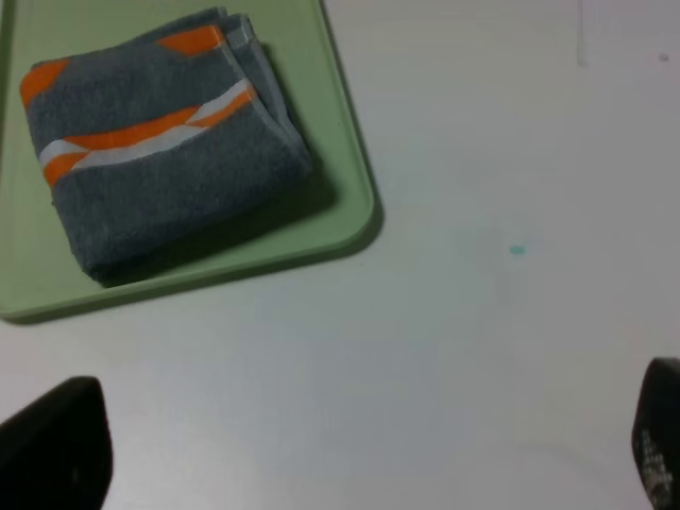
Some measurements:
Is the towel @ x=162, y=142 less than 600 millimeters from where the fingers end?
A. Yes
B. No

A

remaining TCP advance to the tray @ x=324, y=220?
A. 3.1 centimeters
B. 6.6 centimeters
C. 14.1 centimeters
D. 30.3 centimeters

D

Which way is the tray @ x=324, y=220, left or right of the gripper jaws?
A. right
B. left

B

